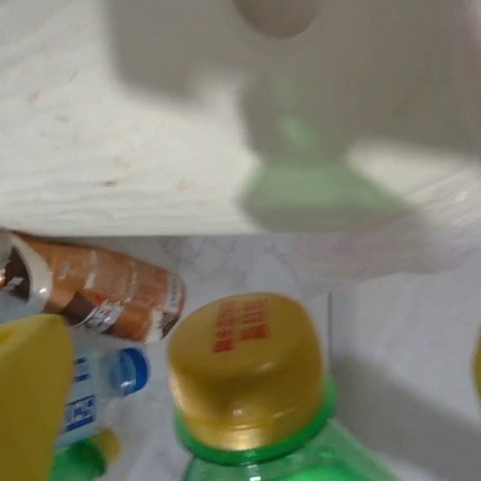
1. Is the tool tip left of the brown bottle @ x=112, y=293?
No.
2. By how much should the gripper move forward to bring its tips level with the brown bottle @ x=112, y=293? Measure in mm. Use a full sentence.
Moving straight along its axis, the tool tip reaches the level of the brown bottle @ x=112, y=293 after 183 mm.
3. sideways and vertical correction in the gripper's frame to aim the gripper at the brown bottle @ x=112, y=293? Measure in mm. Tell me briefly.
Shift 107 mm to the left and 150 mm down.
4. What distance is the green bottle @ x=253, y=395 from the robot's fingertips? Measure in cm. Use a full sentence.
The Euclidean distance from the gripper fingertips to the green bottle @ x=253, y=395 is 1.2 cm.
